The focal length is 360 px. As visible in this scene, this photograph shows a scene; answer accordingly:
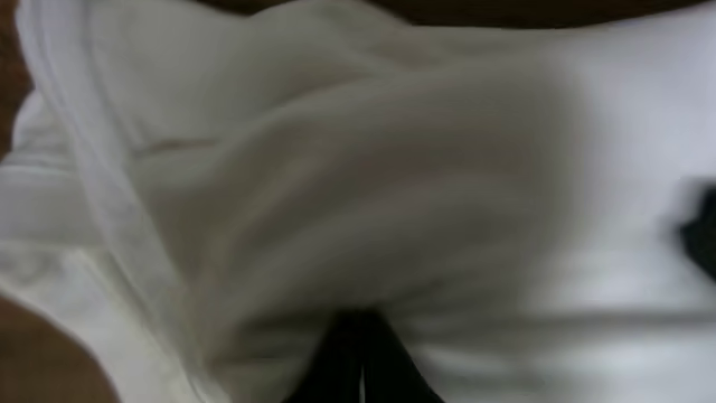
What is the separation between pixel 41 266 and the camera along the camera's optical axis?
89 millimetres

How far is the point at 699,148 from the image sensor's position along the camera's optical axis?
0.322 feet

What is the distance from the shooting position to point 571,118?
0.322 feet

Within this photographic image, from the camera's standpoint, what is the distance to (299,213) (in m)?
0.098

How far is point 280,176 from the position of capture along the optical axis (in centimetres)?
9.5

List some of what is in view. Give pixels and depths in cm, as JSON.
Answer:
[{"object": "cloth", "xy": [380, 241], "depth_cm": 10.0}]

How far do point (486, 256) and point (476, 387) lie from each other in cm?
3.8

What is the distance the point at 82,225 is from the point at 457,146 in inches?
3.86

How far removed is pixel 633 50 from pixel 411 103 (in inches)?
2.46

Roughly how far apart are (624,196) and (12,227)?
158 mm

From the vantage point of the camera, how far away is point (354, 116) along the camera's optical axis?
94mm

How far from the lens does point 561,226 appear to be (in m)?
0.102

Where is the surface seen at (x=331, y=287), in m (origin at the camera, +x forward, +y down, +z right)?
(0.101, 0.024, -0.008)

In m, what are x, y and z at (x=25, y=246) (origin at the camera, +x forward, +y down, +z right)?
(0.087, 0.011, -0.082)

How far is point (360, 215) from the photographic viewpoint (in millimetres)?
100
